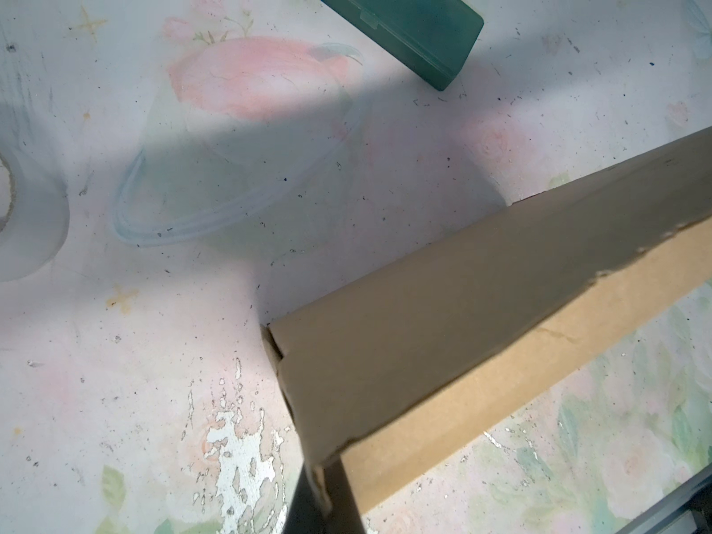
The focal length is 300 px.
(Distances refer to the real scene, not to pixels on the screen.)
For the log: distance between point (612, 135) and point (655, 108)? Around 8.2cm.
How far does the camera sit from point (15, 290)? 19.7cm from the camera.
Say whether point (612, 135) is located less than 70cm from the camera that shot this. yes
